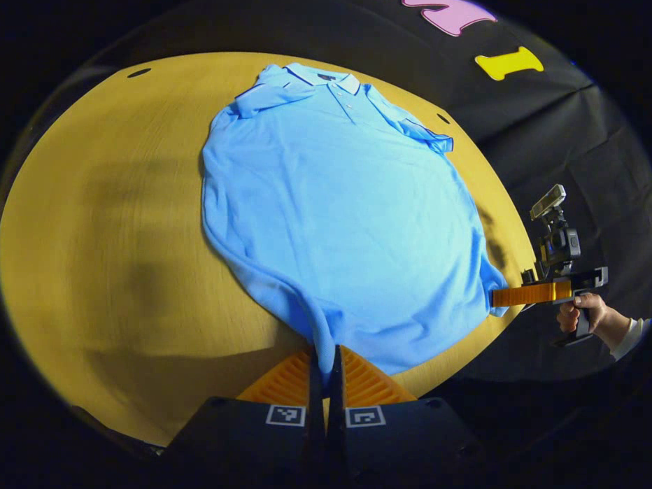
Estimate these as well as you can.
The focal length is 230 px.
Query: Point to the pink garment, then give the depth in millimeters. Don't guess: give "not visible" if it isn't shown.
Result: not visible
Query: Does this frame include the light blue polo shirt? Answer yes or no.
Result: Yes
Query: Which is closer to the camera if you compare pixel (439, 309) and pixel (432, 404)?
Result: pixel (432, 404)
